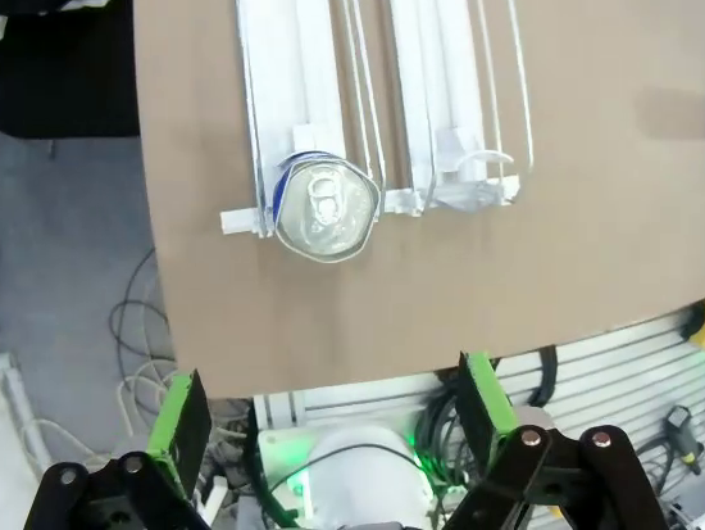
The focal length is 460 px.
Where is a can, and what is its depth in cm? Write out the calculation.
Position in the image: (327, 202)
Opposite edges: (306, 257), (340, 156)
Span in pixels = √((340 - 306)² + (257 - 156)²) = 107 px
Physical span ≈ 5.1 cm
Distance = focal length × physical span / span in pixels = 460 × 5.1 / 107 = 21.9 cm
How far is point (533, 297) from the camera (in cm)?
39.8
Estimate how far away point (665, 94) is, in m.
0.375
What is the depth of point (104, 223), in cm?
124.0
